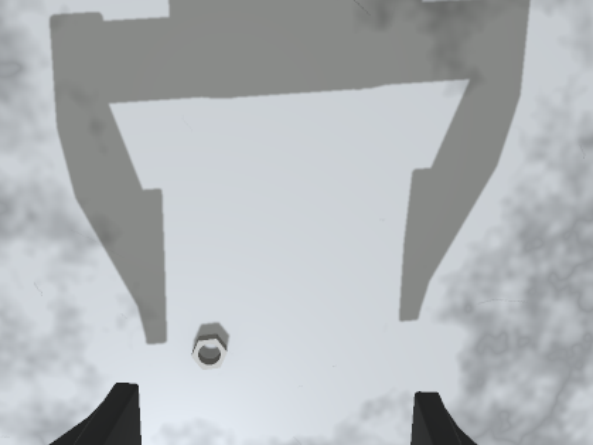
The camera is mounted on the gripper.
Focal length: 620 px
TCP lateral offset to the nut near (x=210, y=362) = 2.2 centimetres to the left
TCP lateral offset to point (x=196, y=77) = 2.4 centimetres to the left
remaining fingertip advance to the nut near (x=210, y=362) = 3.3 centimetres
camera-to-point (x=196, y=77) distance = 17.8 centimetres
